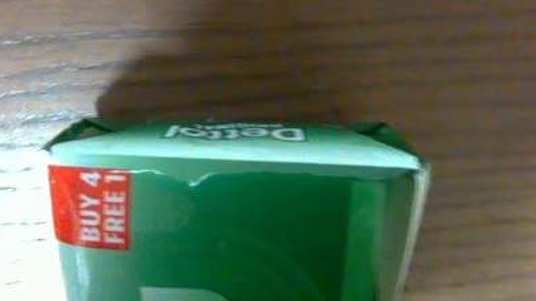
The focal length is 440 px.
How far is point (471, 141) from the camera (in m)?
0.08
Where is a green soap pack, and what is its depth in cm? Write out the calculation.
Position in the image: (236, 224)
Opposite edges: (62, 265), (408, 265)
Size in the image = 408 - 62 = 346 px
Actual size: about 4.9 cm
Distance from the camera = focal length * actual size / size in the image = 440 * 4.9 / 346 = 6.2 cm
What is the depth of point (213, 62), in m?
0.08
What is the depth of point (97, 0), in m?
0.08
